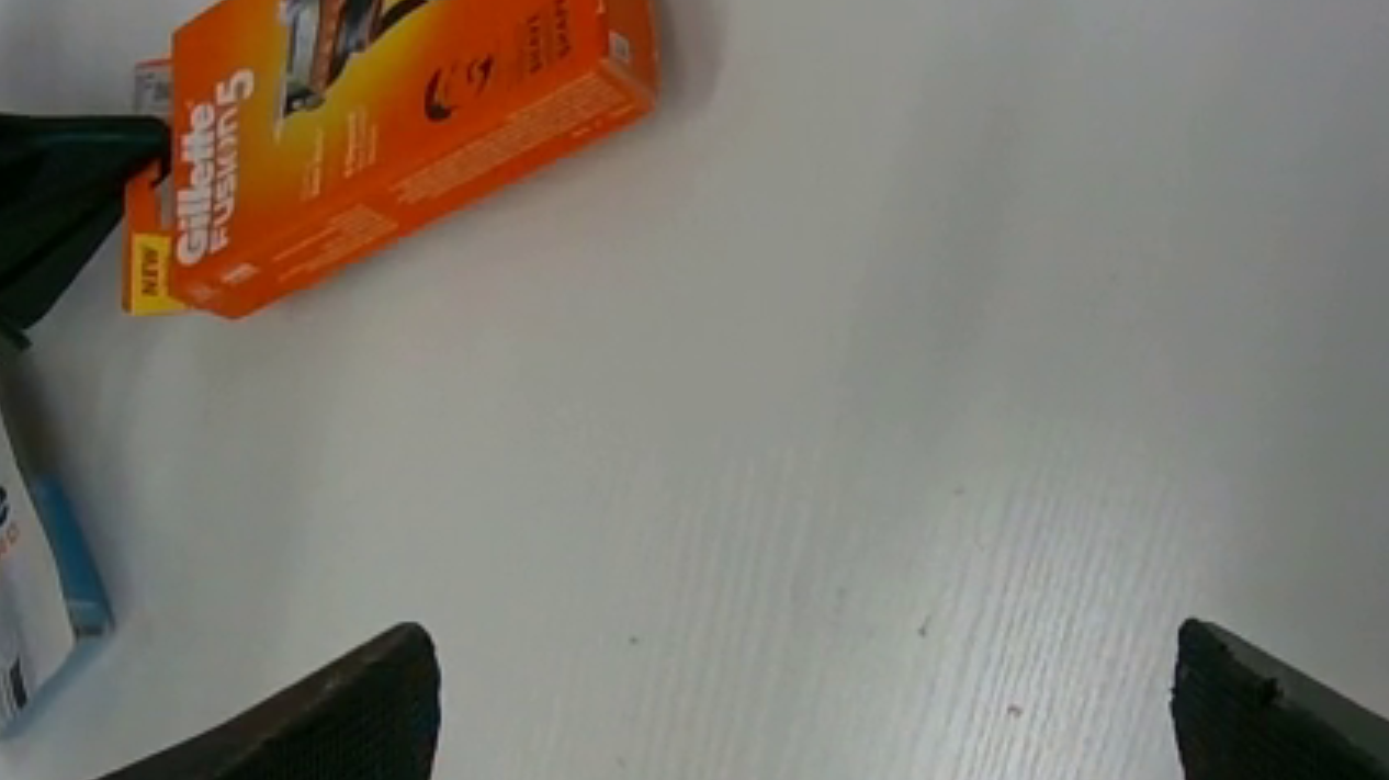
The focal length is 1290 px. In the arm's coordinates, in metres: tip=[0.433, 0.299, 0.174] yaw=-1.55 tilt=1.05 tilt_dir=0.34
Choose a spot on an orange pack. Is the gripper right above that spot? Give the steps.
Orange pack: pixel (459, 31)
Where the gripper would land: (1136, 630)
Offset right in the picture ≈ -0.175 m
Offset up in the picture ≈ 0.166 m
Picture right, in the arm's axes = (cos(yaw), sin(yaw)) = (cos(-1.55), sin(-1.55)) = (0.021, -1.000)
Picture up, in the arm's axes = (-sin(yaw), cos(yaw)) = (1.000, 0.021)
Move = offset right × picture right + offset up × picture up = -0.175 × (0.021, -1.000) + 0.166 × (1.000, 0.021) = (0.162, 0.178) m
Goal = tip + move = (0.433, 0.299) + (0.162, 0.178) = (0.595, 0.477) m
Length of the move = √(0.162² + 0.178²) = 0.241 m
Lined up (within 0.02 m)? 0.241 ≥ 0.02, so no
